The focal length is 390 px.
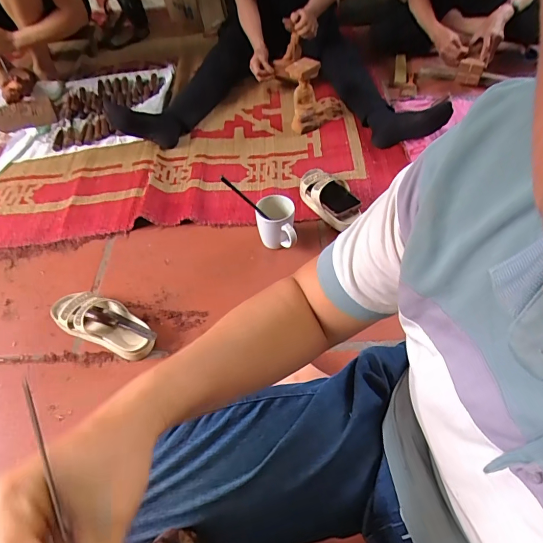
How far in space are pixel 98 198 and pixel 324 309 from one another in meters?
0.862

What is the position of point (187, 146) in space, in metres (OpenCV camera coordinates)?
(-0.251, -0.373, 1.169)

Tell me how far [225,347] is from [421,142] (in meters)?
0.966

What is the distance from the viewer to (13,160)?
3.803ft

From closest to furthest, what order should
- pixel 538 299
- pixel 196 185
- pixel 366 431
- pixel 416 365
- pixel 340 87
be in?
1. pixel 538 299
2. pixel 416 365
3. pixel 366 431
4. pixel 196 185
5. pixel 340 87

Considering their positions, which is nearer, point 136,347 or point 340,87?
point 136,347

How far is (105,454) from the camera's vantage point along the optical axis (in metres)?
0.217

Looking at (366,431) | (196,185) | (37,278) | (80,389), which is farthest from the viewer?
(196,185)

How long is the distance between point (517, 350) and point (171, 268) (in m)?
0.777

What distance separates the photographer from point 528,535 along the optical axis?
0.723 ft

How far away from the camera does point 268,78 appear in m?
1.304

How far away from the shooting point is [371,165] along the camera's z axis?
1.057 m

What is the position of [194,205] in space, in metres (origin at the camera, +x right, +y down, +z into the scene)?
(-0.199, -0.171, 1.007)

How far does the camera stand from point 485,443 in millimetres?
248

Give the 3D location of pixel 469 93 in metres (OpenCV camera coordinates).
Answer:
(0.621, -0.557, 1.224)

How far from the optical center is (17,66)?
134.1cm

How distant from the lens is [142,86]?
1.348 m

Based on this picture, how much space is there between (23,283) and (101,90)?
35.53 inches

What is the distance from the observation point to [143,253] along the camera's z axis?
0.915m

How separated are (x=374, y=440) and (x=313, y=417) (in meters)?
0.067

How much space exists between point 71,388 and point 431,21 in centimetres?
170.9

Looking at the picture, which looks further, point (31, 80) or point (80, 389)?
point (31, 80)

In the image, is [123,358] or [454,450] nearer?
[454,450]
